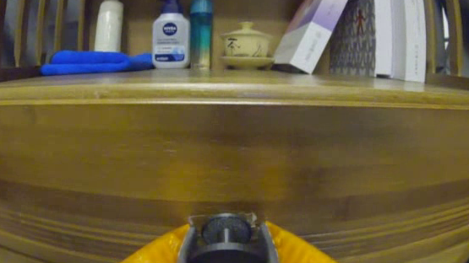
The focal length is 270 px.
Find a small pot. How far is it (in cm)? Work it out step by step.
Position in the image: (244, 42)
Edge pixels: (223, 39), (270, 39)
Apparent size = 270 - 223 = 47 px
Real size ~ 7.1 cm
Depth = focal length * real size / apparent size = 270 * 7.1 / 47 = 40.8 cm
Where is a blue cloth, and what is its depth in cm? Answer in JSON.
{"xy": [72, 63], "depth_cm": 31.3}
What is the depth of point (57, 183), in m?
0.14
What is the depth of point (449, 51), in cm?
24.2
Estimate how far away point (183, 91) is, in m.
0.13
